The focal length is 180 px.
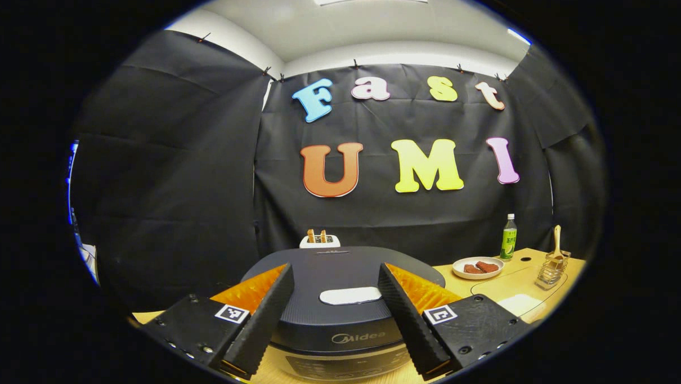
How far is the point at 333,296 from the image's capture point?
0.131m

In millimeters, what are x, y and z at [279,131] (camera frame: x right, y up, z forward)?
(-345, 390, 933)

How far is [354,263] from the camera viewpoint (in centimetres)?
21.8

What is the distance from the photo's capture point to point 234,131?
767 millimetres

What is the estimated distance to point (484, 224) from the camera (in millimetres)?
641

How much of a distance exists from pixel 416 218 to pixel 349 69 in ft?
3.640

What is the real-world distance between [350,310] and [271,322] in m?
0.061

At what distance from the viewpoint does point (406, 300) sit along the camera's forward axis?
8.4cm

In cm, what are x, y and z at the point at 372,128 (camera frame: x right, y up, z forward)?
(16.3, 37.1, 86.9)

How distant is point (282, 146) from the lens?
0.915m

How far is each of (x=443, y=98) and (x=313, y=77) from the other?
0.842 meters

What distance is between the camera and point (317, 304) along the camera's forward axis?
0.118 meters

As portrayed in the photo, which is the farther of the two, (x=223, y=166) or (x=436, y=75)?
(x=436, y=75)

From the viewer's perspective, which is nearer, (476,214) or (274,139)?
(476,214)

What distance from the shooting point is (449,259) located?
67.3 centimetres

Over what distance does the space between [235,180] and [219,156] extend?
6.24 inches

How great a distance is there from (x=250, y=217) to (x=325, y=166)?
48.2 centimetres

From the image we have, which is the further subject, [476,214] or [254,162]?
[254,162]

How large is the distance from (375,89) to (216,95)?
88.6cm

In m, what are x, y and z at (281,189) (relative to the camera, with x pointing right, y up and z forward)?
(-0.300, 0.014, 0.874)

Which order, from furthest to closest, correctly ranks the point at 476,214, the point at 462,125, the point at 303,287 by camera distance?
1. the point at 462,125
2. the point at 476,214
3. the point at 303,287

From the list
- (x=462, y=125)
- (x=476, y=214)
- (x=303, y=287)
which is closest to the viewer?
(x=303, y=287)

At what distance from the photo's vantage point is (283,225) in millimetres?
872
